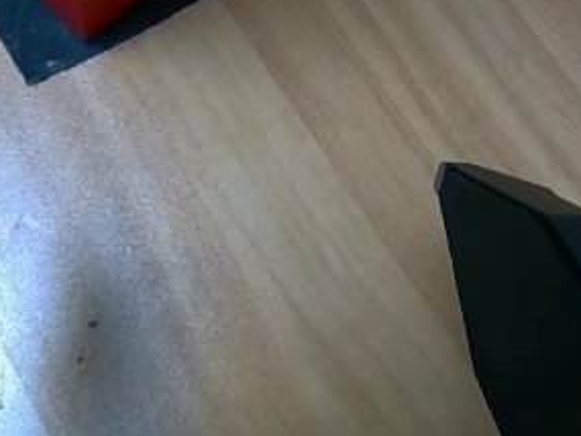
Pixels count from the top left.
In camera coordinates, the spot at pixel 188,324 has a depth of 0.170m.
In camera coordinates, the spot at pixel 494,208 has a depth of 0.118m.
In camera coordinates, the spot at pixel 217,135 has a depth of 0.179m.
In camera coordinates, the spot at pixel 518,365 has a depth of 0.112m.
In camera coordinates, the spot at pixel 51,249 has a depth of 0.169m.
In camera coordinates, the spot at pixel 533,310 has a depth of 0.108m.
